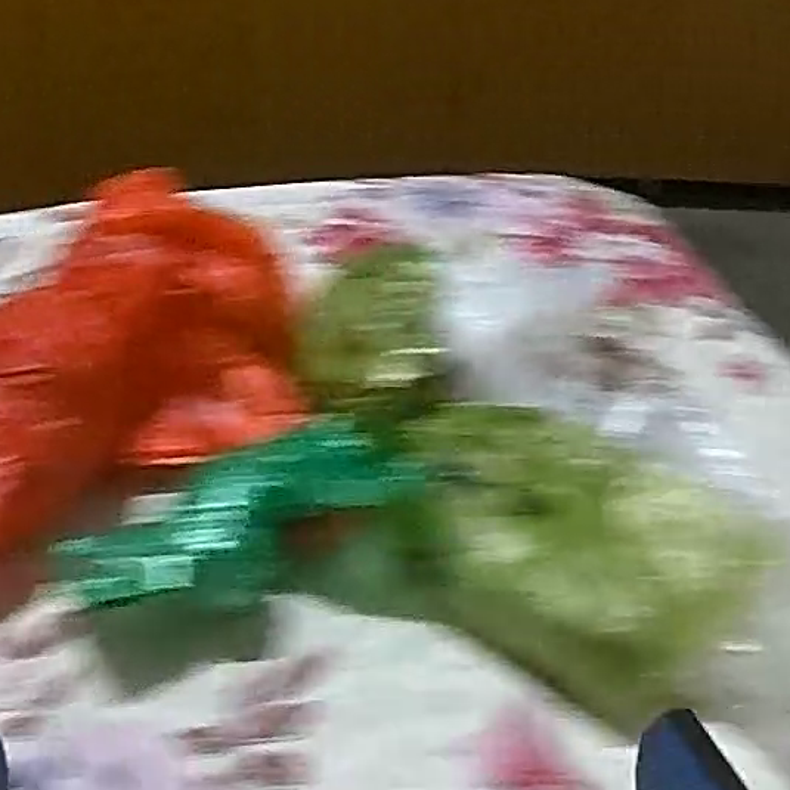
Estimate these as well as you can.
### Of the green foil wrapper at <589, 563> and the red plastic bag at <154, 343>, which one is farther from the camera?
the red plastic bag

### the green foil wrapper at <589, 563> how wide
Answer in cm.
5.9cm

